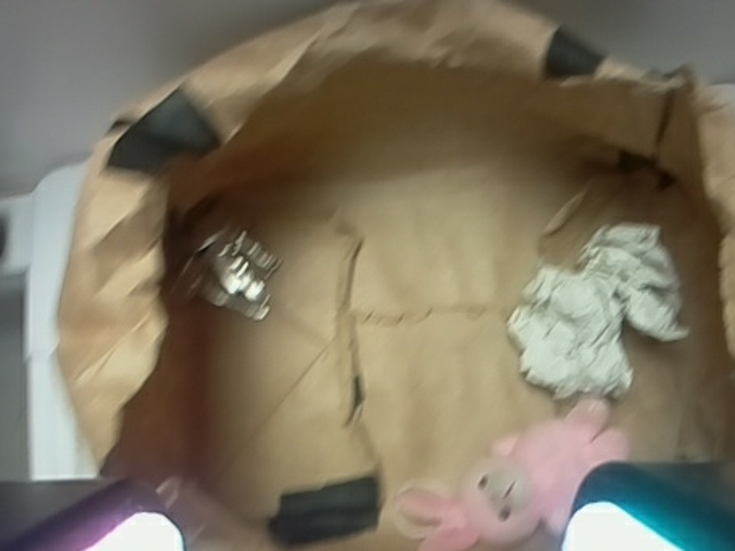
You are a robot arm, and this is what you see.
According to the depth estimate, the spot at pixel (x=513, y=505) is 22 centimetres from the camera.
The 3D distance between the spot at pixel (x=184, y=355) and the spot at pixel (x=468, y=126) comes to 18 centimetres.
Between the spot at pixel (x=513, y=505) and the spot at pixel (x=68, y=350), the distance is 18 centimetres.
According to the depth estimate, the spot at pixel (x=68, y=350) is 17 centimetres from the camera.
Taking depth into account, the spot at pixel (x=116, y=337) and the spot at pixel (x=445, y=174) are 18 centimetres apart.
